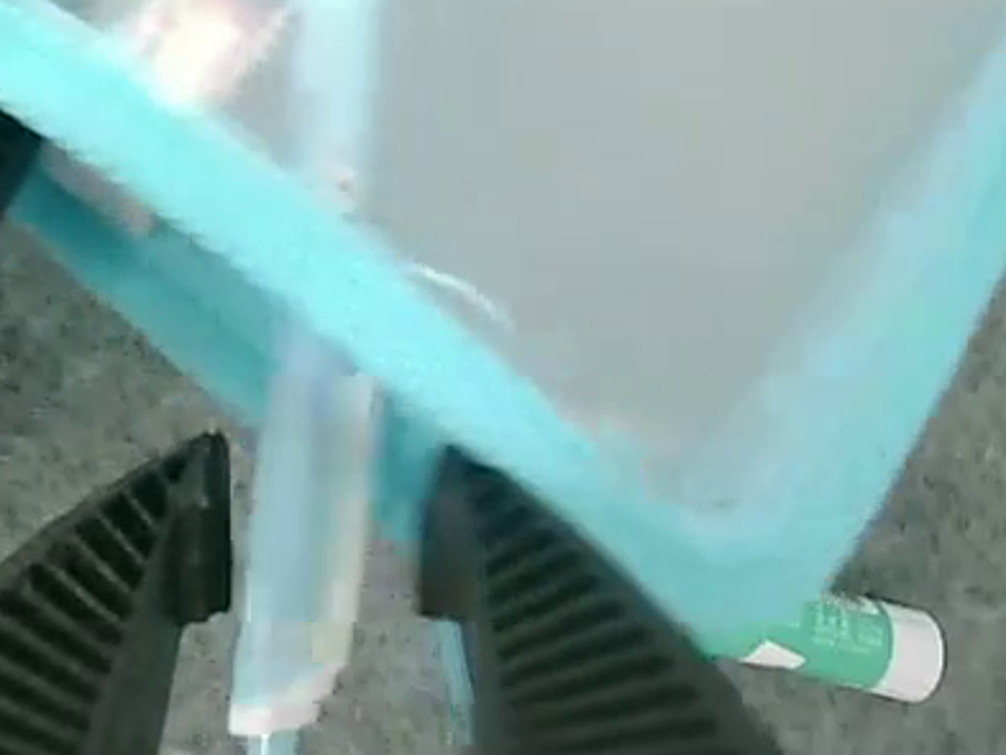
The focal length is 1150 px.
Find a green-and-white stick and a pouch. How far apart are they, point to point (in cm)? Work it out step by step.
Green-and-white stick: pixel (838, 643), depth ≈ 24.5 cm
Pouch: pixel (723, 16), depth ≈ 19.2 cm
Gap across the image ≈ 12.7 cm
Depth gap = 24.5 − 19.2 = 5.3 cm
Total distance = √(gap across the image² + depth gap²) = √(12.7² + 5.3²) = 13.8 cm
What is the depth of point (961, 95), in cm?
19.5
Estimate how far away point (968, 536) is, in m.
0.26
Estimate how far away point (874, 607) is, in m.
0.25
